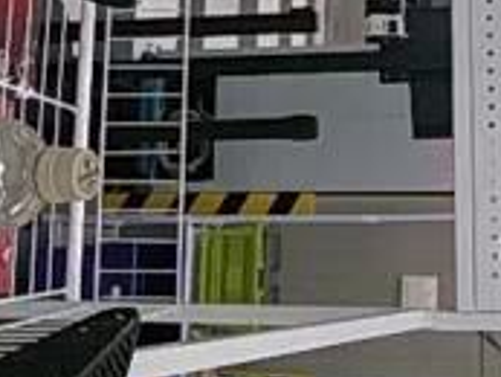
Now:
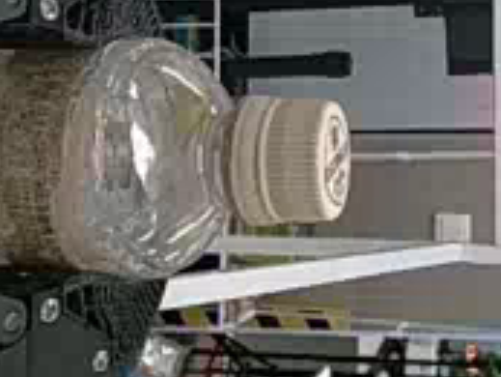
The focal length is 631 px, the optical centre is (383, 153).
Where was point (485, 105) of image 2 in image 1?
[449, 169]
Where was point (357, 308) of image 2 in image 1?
[322, 375]
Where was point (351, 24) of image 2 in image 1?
[318, 89]
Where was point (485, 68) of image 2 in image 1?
[448, 133]
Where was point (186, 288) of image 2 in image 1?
[148, 361]
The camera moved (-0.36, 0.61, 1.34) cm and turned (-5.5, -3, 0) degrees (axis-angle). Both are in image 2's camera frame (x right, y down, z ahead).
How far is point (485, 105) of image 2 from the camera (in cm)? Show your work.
Match in image 1: (449, 169)
Lens distortion: small
Corrected for the turn = (449, 169) rotated by (5.5, 3, 0) degrees = (483, 108)
Shift in y = 108 − 105 = 3 px, too small to triangulate
Depth by eye ≈ 221.7 cm
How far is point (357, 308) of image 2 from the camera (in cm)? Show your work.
Match in image 1: (322, 375)
Lens distortion: small
Corrected for the turn = (322, 375) rotated by (5.5, 3, 0) degrees = (356, 308)
Shift in x = 356 − 357 = -1 px, too small to triangulate
Depth by eye ≈ 219.8 cm
